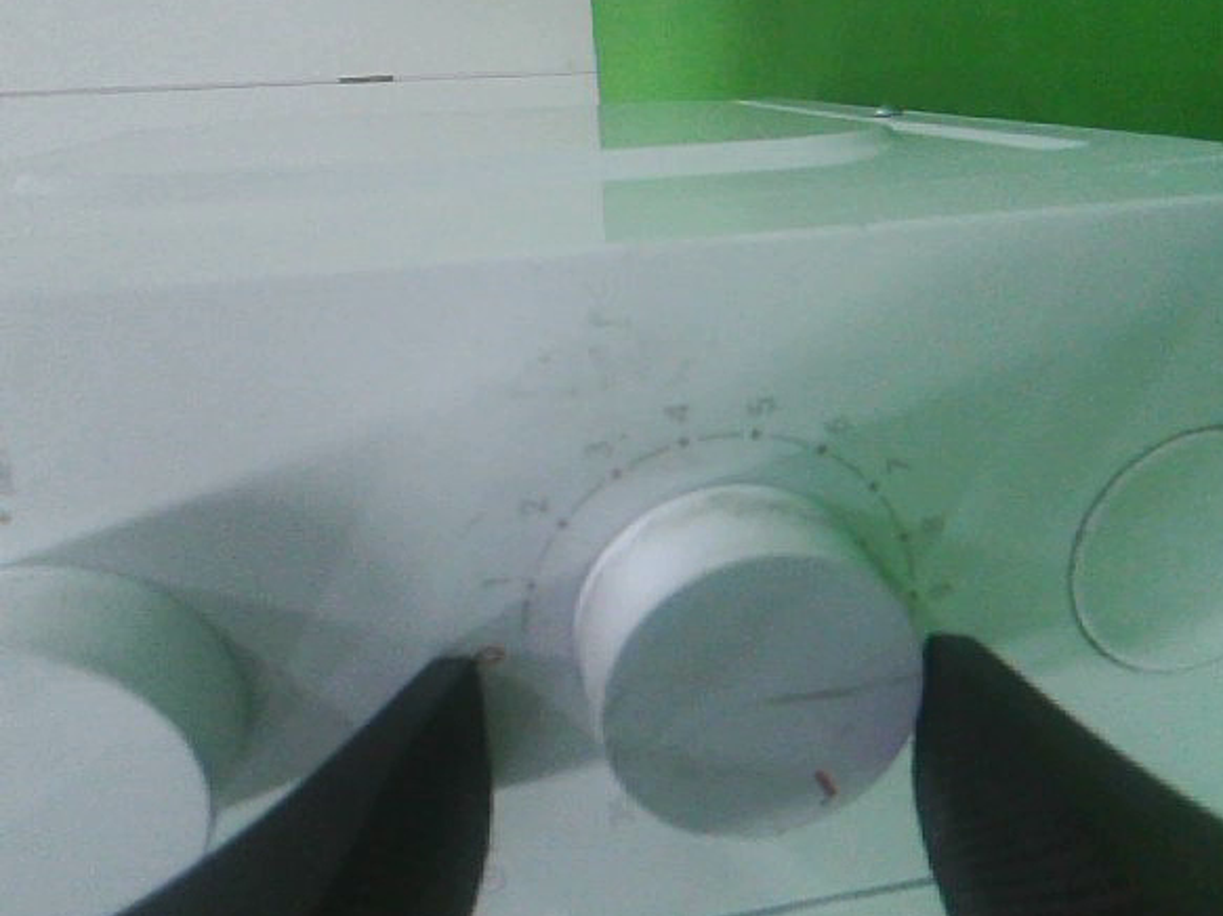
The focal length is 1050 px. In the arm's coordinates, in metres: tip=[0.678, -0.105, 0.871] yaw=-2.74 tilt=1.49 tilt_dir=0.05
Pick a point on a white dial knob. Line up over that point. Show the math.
White dial knob: at (747, 660)
Where the gripper would land: (676, 724)
Offset right in the picture: about 0.011 m
Offset up in the picture: about 0.011 m
Picture right, in the arm's axes = (cos(yaw), sin(yaw)) = (cos(-2.74), sin(-2.74)) = (-0.920, -0.391)
Picture up, in the arm's axes = (-sin(yaw), cos(yaw)) = (0.391, -0.920)
Move = offset right * picture right + offset up * picture up = 0.011 * (-0.920, -0.391) + 0.011 * (0.391, -0.920) = (-0.006, -0.014) m
Goal = tip + move = (0.678, -0.105) + (-0.006, -0.014) = (0.672, -0.119) m
Distance to move = sqrt((-0.006)^2 + (-0.014)^2) = 0.015 m
Lined up before moving (within 0.02 m)? 0.015 < 0.02, so yes
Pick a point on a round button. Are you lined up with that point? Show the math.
Round button: at (1192, 543)
Where the gripper would land: (676, 724)
Offset right in the picture: about -0.005 m (as if seen from straight overhead; perspective puts the point's pixel right of the landing spot)
Offset up in the picture: about 0.021 m
Picture right, in the arm's axes = (cos(yaw), sin(yaw)) = (cos(-2.74), sin(-2.74)) = (-0.920, -0.391)
Picture up, in the arm's axes = (-sin(yaw), cos(yaw)) = (0.391, -0.920)
Move = offset right * picture right + offset up * picture up = -0.005 * (-0.920, -0.391) + 0.021 * (0.391, -0.920) = (0.013, -0.017) m
Goal = tip + move = (0.678, -0.105) + (0.013, -0.017) = (0.691, -0.122) m
Distance to move = sqrt(0.013^2 + (-0.017)^2) = 0.021 m
Lined up (within 0.02 m)? 0.021 >= 0.02, so no
